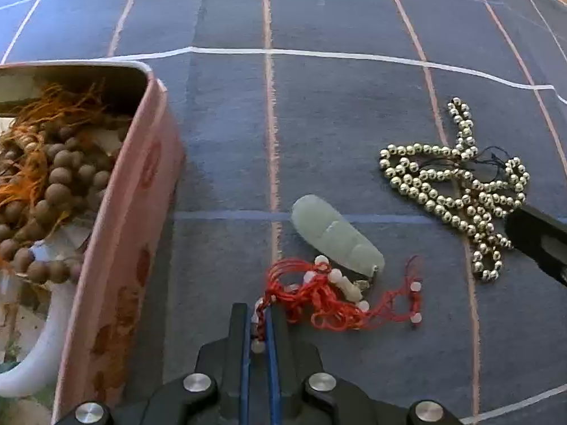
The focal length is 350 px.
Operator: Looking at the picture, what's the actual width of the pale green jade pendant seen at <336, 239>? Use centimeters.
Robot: The pale green jade pendant seen at <336, 239>: about 1.7 cm.
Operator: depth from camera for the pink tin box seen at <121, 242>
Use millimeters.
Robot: Somewhere near 103 mm.
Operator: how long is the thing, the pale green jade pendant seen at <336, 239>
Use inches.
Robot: That's around 1.7 in.
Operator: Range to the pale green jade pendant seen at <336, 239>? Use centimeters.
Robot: About 13.3 cm.
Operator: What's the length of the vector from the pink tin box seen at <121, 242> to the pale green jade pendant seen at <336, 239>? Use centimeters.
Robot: Best guess: 7.9 cm.
